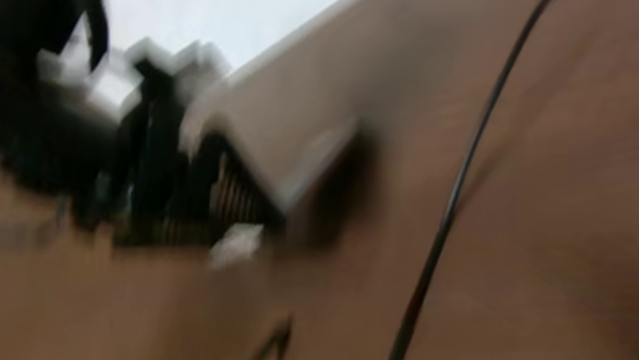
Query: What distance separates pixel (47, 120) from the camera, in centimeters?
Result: 28cm.
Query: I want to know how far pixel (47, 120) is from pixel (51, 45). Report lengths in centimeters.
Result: About 4cm, straight-line.
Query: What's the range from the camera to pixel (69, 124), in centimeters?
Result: 29cm or so.
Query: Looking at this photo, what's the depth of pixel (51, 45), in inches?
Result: Close to 11in.
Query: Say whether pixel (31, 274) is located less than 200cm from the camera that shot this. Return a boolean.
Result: True
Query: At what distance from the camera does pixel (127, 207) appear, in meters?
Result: Estimated at 0.29m.
